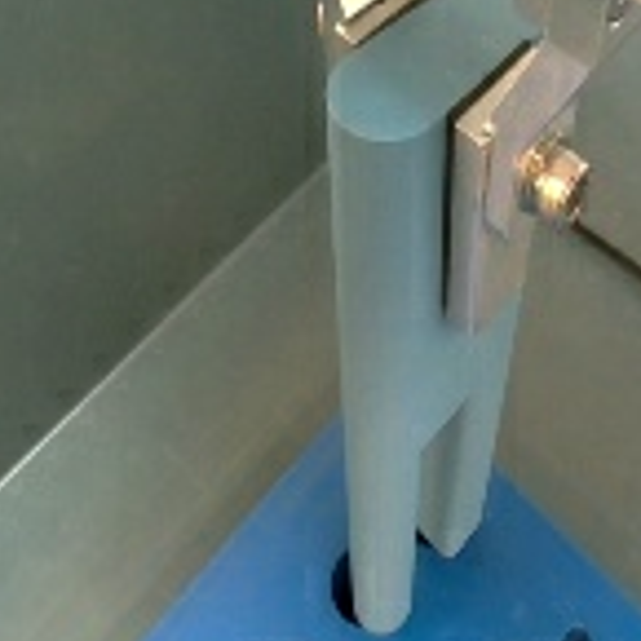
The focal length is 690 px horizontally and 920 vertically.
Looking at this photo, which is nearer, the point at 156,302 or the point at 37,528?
the point at 37,528

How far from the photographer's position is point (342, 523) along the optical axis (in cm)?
24.5

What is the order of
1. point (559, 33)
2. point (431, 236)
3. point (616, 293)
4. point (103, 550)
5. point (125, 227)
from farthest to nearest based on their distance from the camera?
point (616, 293)
point (125, 227)
point (103, 550)
point (431, 236)
point (559, 33)

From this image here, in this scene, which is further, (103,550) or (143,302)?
(143,302)

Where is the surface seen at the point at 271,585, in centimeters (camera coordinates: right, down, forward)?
(-1.6, 6.8, 23.4)

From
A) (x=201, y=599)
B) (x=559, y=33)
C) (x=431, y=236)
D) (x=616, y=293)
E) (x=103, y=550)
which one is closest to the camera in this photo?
(x=559, y=33)

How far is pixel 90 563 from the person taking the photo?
295mm

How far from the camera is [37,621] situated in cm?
28.4

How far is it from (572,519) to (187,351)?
19.2cm

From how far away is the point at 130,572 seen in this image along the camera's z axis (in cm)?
29.2

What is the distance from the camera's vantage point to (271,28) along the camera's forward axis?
0.352 metres

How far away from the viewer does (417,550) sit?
0.237 m

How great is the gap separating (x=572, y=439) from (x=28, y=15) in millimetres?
262

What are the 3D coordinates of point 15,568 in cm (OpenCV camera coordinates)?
(-12.6, 7.8, 29.6)

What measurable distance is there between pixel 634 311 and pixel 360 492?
0.232m

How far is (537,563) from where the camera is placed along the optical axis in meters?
0.232

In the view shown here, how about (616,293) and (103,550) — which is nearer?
(103,550)

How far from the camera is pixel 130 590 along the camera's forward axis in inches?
11.34

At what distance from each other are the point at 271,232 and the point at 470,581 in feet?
0.656

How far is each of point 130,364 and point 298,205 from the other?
113mm

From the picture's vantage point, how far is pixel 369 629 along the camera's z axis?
0.735 ft

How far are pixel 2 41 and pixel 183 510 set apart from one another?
15.3 cm

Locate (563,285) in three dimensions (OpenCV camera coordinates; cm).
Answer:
(12.9, -1.4, 35.7)
